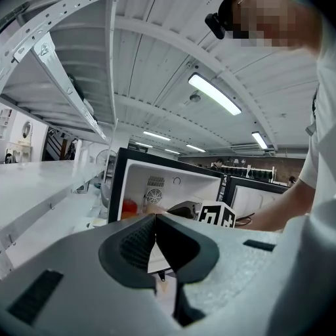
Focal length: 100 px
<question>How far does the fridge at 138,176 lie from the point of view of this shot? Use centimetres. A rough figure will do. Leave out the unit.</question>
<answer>43</answer>
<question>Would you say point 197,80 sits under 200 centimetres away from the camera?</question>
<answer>Yes</answer>
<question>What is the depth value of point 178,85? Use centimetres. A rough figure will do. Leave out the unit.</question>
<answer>168</answer>
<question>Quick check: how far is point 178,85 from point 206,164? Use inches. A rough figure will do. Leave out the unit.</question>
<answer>148</answer>
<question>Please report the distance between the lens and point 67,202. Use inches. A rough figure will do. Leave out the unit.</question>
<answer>28</answer>
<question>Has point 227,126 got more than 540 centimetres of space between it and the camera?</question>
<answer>No</answer>
